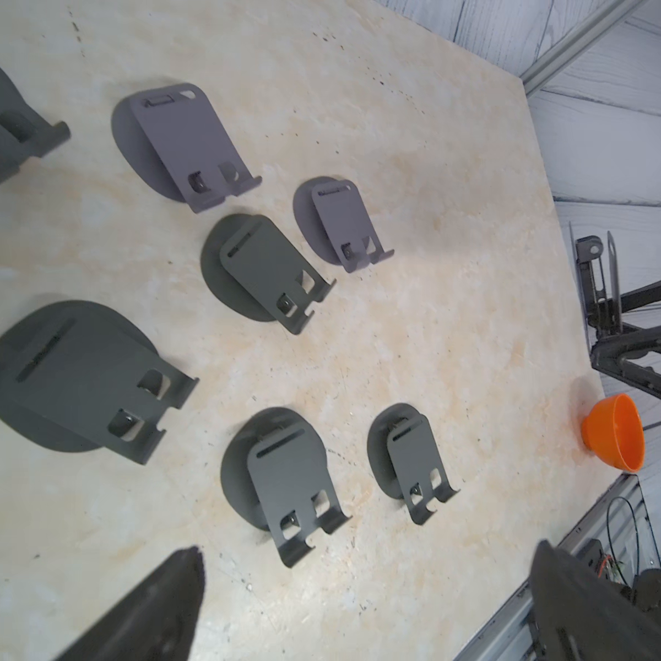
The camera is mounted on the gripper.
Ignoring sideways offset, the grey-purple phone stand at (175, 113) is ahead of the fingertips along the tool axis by 24.5 centimeters.
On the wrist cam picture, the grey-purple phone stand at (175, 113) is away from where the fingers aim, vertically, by 11.0 centimeters up.
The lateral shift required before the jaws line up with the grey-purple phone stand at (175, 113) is 13.1 centimeters left.
